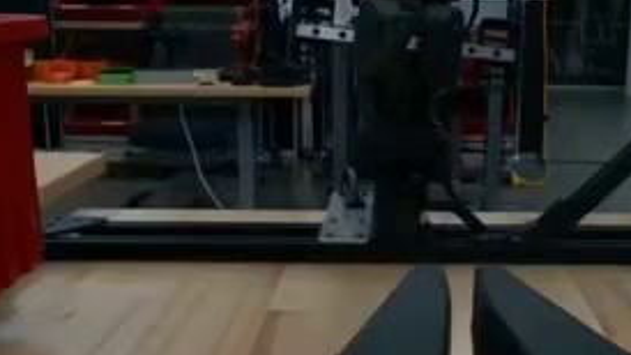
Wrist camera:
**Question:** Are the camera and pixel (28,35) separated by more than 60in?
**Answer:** no

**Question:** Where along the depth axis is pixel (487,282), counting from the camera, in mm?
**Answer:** 99mm

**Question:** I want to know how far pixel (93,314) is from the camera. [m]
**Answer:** 0.646m

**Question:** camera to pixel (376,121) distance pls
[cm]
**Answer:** 71.3cm

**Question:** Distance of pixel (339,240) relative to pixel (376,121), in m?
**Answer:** 0.132m

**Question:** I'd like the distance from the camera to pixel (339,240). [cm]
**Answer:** 76.1cm

